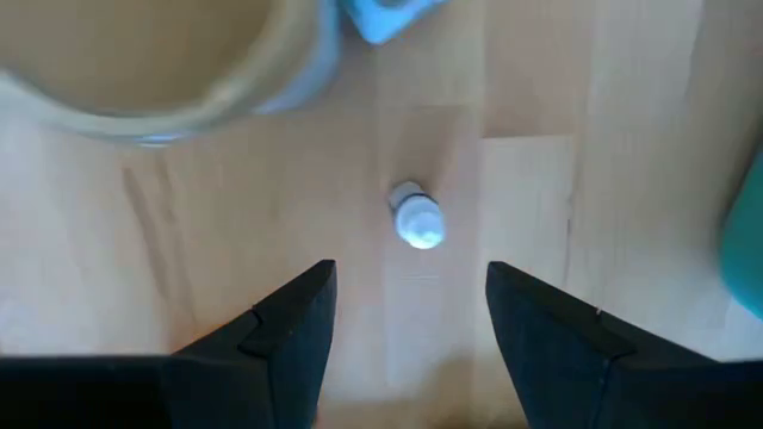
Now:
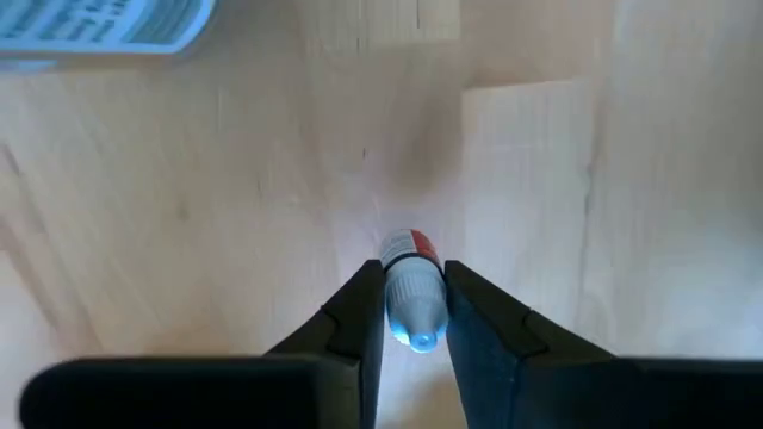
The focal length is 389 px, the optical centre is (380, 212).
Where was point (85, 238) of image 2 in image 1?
[201, 229]
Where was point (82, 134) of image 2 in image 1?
[215, 154]
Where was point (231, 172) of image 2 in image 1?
[315, 186]
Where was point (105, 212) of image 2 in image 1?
[219, 211]
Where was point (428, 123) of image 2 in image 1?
[457, 160]
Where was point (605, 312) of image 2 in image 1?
hidden
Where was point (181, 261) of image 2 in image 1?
[268, 251]
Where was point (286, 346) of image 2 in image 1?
on the gripper
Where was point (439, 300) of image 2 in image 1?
moved
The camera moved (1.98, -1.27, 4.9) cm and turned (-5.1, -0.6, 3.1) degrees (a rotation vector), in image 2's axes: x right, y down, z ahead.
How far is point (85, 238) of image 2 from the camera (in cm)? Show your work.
In image 1: (201, 229)
Lens distortion: small
Corrected for the turn = (201, 229) rotated by (5.1, 0.6, -3.1) degrees = (206, 204)
Shift in x = 206 − 85 = 121 px
Pixels from centre = 206 − 380 = -174 px
Depth = (focal length × move right − pixels from centre × move ahead) / shift = (389 × 1.98 − (-174) × 4.9) / 121 = (770.22 − (-852.6)) / 121 = 1622.82 / 121 = 13.4 cm
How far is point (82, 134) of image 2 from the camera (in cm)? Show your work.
In image 1: (215, 154)
Lens distortion: small
Corrected for the turn = (215, 154) rotated by (5.1, 0.6, -3.1) degrees = (213, 127)
Shift in x = 213 − 82 = 131 px
Pixels from centre = 213 − 380 = -167 px
Depth = (focal length × move right − pixels from centre × move ahead) / shift = (389 × 1.98 − (-167) × 4.9) / 131 = (770.22 − (-818.3)) / 131 = 1588.52 / 131 = 12.1 cm
